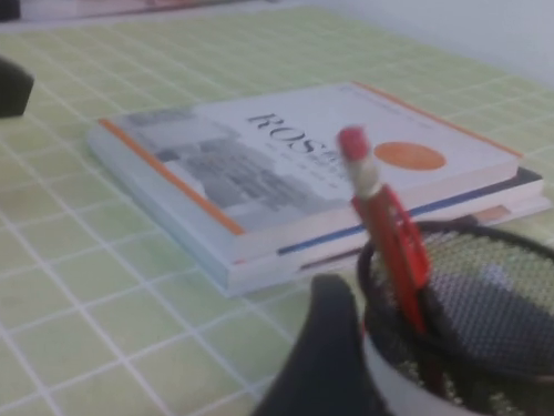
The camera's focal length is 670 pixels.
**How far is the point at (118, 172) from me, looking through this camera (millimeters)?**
approx. 475mm

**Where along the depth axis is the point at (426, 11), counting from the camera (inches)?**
approx. 35.7in

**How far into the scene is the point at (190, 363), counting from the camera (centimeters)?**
approx. 32.7cm

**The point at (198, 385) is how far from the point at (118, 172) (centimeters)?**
approx. 20.8cm

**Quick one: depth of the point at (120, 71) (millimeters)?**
approx. 692mm

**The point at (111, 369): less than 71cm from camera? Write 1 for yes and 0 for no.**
1

